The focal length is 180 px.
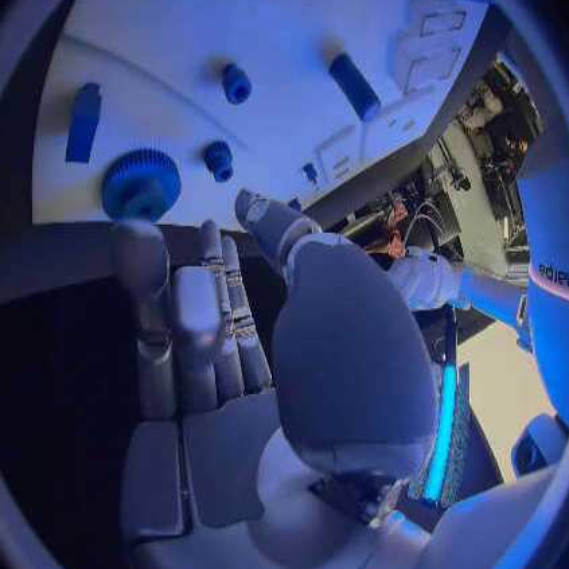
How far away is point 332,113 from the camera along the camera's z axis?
142 mm

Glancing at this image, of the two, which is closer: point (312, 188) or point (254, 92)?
point (254, 92)

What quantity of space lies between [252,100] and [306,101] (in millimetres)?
47

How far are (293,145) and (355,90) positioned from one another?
0.096m

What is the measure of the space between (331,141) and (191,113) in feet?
0.528

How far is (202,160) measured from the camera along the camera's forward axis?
0.427ft

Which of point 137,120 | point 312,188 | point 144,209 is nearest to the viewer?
point 137,120

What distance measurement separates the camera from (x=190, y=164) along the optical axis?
0.418ft

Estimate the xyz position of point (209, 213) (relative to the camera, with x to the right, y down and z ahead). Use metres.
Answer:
(-0.092, -0.070, 0.206)

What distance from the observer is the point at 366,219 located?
1.543m

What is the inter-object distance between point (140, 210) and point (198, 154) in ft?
0.187

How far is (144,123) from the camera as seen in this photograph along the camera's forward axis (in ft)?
0.243

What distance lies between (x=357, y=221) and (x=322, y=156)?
5.139ft

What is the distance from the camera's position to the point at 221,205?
8.12 inches

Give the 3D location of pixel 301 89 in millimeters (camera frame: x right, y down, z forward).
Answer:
(14, -113, 103)

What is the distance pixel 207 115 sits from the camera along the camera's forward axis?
0.092 meters

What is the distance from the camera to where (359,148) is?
0.744 ft

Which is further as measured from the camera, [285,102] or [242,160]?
[242,160]

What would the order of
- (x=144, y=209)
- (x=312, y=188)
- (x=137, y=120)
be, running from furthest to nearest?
1. (x=312, y=188)
2. (x=144, y=209)
3. (x=137, y=120)

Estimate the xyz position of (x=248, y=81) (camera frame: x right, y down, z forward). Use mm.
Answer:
(-17, -84, 71)

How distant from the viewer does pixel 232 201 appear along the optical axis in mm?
211

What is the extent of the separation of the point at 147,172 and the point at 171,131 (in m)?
0.028

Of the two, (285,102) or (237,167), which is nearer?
(285,102)
